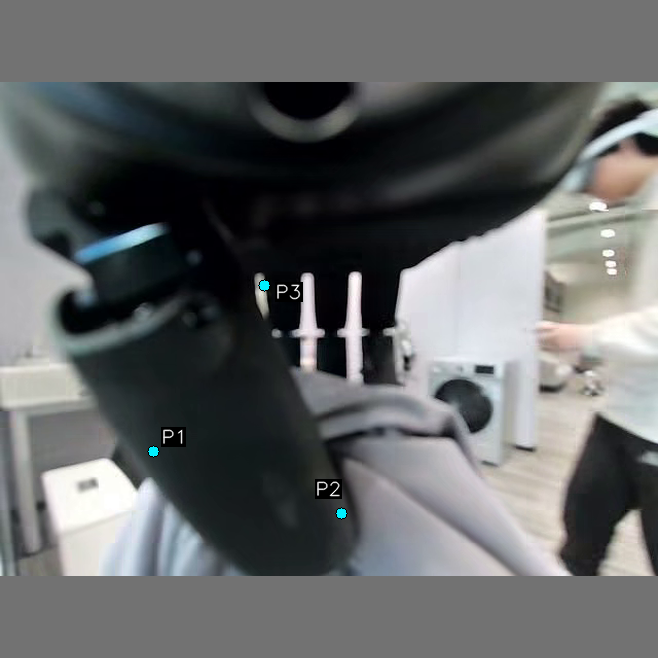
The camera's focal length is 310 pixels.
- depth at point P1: 0.061 metres
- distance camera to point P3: 0.094 metres
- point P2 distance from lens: 0.079 metres
